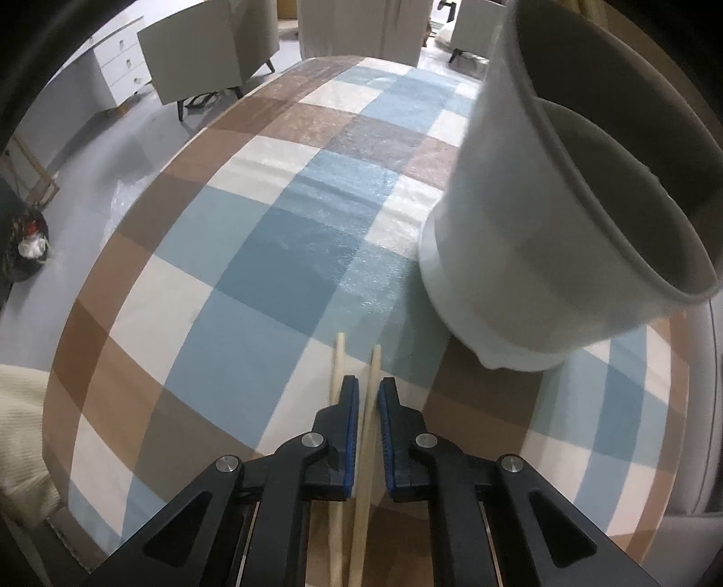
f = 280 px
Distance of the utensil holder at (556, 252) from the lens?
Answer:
Approx. 0.06 meters
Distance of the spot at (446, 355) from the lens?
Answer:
Approx. 0.14 meters
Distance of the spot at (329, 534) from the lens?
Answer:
Approx. 0.10 meters
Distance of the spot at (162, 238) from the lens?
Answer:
Approx. 0.14 meters
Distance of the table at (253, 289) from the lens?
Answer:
Approx. 0.14 meters
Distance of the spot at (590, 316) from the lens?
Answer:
Approx. 0.07 meters
